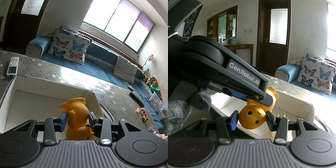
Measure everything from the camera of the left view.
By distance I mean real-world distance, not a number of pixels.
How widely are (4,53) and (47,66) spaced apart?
11.31 inches

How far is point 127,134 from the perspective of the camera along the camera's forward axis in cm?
6.3

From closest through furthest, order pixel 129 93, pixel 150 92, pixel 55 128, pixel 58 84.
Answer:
pixel 55 128
pixel 58 84
pixel 129 93
pixel 150 92

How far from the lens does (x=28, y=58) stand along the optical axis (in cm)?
45.4

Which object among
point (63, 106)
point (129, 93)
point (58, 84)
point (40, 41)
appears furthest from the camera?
point (40, 41)

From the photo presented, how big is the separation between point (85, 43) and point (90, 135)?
5.323 ft

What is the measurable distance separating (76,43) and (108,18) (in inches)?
62.00

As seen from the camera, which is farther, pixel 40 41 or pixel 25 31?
pixel 25 31

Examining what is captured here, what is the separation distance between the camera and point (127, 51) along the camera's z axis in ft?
8.434

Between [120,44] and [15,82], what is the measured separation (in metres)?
2.806

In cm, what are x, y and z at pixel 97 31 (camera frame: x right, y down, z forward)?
(36.8, -139.2, 225.3)

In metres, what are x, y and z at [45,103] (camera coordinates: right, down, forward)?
(-0.126, 0.064, 0.293)

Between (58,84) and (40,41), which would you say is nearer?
(58,84)

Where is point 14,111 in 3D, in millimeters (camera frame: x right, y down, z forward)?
(-197, 76, 210)

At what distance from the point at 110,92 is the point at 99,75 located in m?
1.021

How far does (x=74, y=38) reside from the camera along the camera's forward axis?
145.1cm

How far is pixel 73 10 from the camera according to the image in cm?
142.7

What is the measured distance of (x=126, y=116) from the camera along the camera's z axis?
45.3 cm

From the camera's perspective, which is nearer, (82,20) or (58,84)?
(58,84)

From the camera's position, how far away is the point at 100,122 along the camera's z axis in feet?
0.334

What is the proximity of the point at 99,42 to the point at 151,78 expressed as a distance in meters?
1.605

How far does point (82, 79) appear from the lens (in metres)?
0.530

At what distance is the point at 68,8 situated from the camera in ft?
4.543
